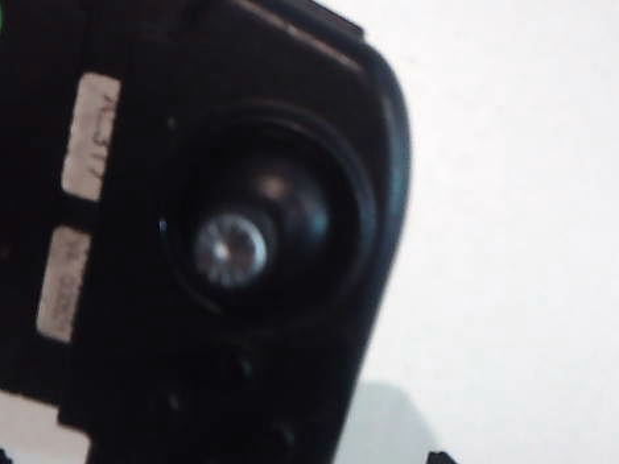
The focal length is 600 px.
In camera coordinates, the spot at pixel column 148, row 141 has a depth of 84 millimetres.
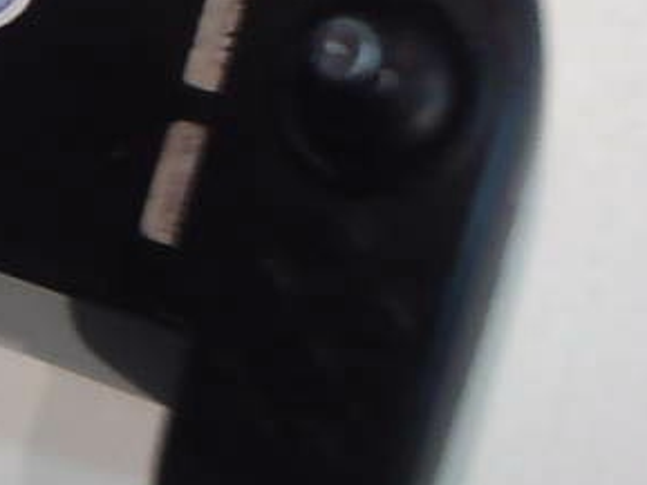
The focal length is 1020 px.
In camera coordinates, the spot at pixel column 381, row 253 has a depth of 139 millimetres.
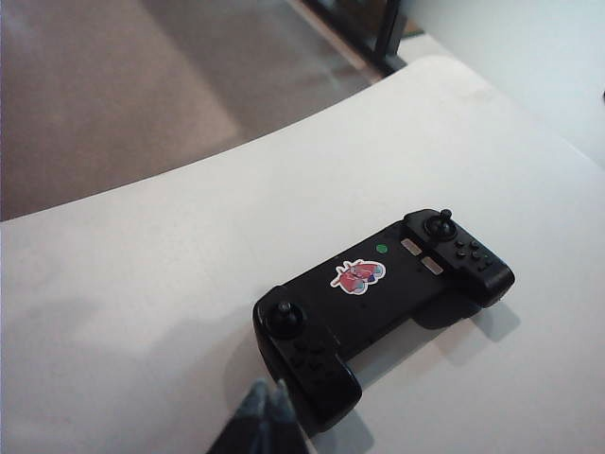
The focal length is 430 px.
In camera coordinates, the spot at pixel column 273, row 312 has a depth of 325 millimetres.
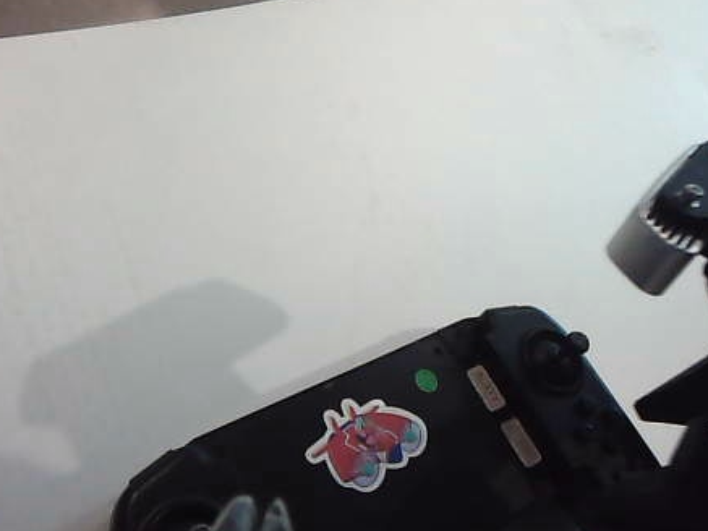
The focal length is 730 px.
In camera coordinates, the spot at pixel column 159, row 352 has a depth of 294 millimetres.
